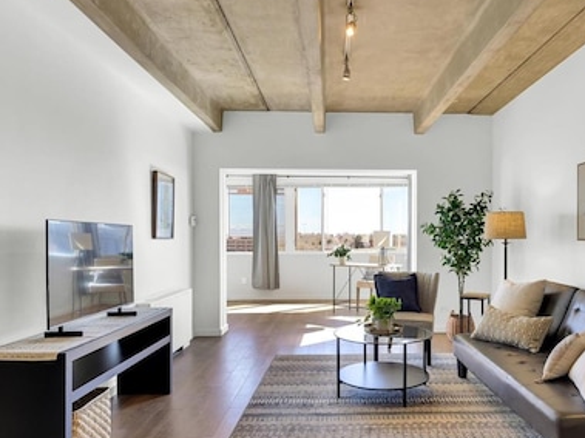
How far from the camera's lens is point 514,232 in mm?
4308

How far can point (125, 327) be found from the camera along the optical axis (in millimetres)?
3109

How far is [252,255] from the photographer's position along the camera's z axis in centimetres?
908

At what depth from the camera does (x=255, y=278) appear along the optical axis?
8.98 m

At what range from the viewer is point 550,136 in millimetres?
4151

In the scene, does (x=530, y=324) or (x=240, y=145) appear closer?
(x=530, y=324)

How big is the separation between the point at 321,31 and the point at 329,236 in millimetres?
5798

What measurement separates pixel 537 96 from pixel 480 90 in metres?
0.59

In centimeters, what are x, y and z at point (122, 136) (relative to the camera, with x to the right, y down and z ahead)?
(-139, -68, 436)

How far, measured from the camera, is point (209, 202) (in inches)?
242

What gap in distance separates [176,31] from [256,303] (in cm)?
577

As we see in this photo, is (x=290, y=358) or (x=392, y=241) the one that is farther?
(x=392, y=241)

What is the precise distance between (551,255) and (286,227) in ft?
18.4

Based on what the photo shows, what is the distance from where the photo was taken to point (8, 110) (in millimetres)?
2902

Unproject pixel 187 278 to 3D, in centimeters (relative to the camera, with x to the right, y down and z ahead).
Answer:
(-123, 74, 598)

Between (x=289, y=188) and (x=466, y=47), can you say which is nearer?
(x=466, y=47)

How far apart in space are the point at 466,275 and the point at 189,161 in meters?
3.60

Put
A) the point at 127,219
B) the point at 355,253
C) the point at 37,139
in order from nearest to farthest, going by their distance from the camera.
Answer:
1. the point at 37,139
2. the point at 127,219
3. the point at 355,253

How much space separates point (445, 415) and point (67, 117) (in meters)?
3.23

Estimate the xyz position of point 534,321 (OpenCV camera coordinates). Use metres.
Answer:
(1.77, 0.75, 3.19)

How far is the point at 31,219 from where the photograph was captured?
3.07 metres

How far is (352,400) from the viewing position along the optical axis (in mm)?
3401

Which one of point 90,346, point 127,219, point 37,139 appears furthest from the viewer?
point 127,219
